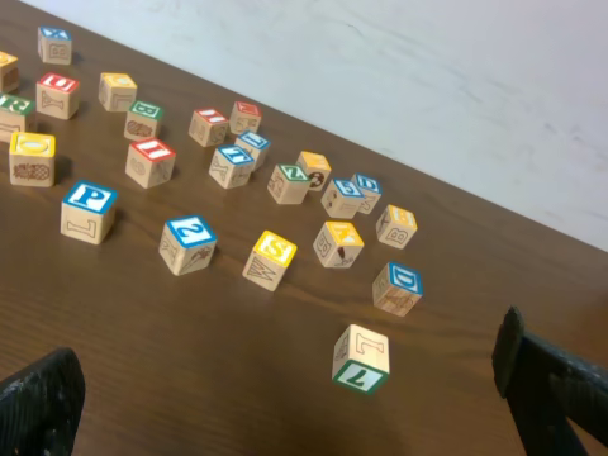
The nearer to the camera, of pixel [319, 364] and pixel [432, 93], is pixel [319, 364].
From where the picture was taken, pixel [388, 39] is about 532 mm away.
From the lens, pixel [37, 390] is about 74 mm away.
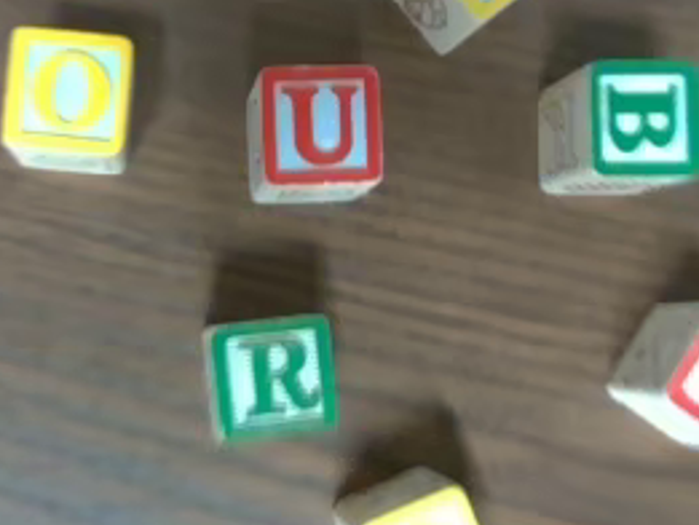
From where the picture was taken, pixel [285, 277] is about 246 mm away.
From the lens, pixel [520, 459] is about 258 mm away.
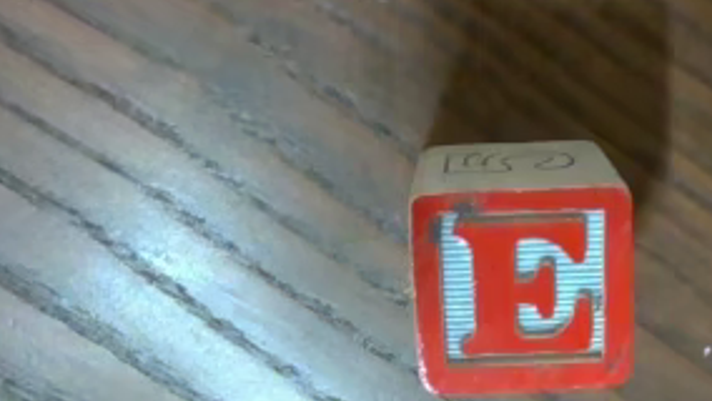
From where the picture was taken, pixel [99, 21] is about 139 mm away.
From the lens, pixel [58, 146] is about 146 mm away.
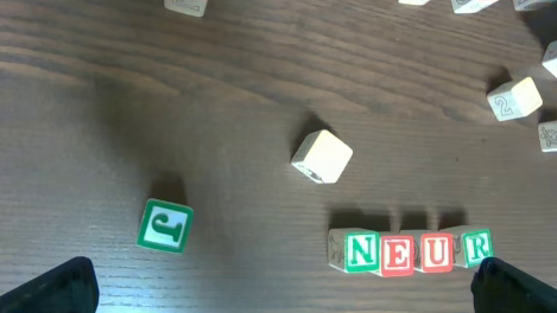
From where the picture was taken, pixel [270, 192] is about 304 mm away.
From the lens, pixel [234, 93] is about 301 mm away.
